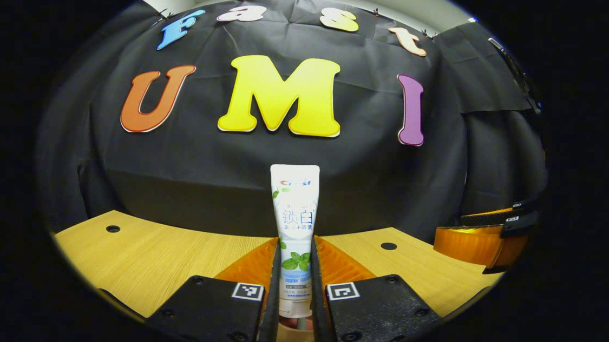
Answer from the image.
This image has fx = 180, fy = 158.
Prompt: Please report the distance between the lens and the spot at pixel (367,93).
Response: 19.7in.

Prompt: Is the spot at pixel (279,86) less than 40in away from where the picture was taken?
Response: Yes.

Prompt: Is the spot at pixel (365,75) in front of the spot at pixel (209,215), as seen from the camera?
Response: No.

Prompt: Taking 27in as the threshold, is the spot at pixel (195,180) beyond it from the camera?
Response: No.

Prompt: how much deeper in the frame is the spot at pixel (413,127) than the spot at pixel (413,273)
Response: 8.3in.

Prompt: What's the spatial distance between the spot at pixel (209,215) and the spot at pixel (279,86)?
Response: 18.2in.

